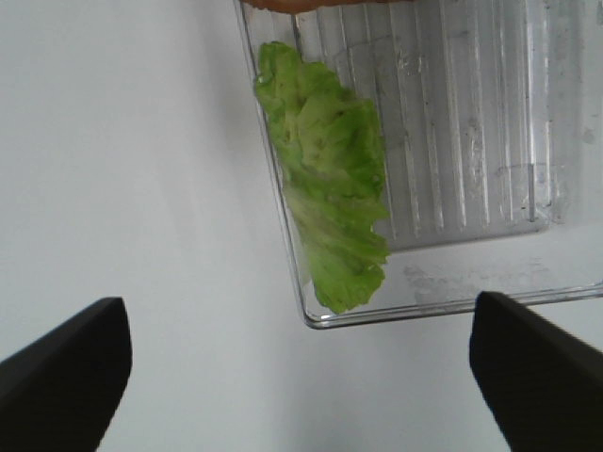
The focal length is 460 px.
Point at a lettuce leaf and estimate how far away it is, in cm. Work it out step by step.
Location: (323, 129)
Opposite edges: (304, 62), (370, 296)
Size in pixels = sqrt((370 - 304)^2 + (296 - 62)^2) = 243 px
Physical size: about 10.1 cm
Depth = focal length * physical size / size in pixels = 460 * 10.1 / 243 = 19.1 cm
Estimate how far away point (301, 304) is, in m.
0.20
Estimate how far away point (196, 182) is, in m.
0.24
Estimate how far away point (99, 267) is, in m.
0.26
